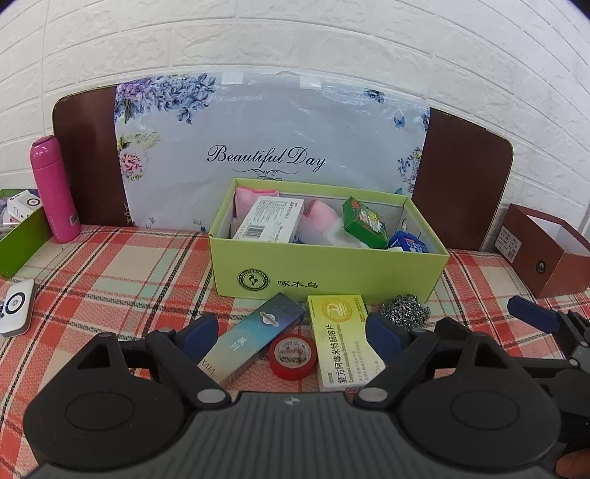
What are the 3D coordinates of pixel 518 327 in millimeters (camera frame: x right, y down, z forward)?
(362, 123, 312)

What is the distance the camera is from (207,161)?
1.260ft

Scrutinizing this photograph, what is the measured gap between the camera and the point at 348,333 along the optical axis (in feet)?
0.91

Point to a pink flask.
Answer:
[55, 192]

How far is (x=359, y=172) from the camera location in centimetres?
40.0

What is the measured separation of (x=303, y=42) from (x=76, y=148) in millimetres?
419

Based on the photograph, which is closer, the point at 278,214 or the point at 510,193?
the point at 278,214

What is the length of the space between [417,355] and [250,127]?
36.3cm

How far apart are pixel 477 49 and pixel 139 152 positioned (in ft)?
1.93

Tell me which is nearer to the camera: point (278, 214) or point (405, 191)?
point (278, 214)

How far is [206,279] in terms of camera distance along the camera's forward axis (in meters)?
0.35

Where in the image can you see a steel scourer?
(405, 313)

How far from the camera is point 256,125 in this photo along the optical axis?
0.36 m

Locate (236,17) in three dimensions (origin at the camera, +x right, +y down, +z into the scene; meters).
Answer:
(-0.078, -0.332, 0.280)

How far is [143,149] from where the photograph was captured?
1.191 feet

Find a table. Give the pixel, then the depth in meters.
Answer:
(111,265), 0.345 meters

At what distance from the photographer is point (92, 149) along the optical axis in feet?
1.18

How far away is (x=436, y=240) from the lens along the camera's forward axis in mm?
318

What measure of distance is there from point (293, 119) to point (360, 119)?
96 mm

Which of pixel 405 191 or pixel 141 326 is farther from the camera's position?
pixel 405 191
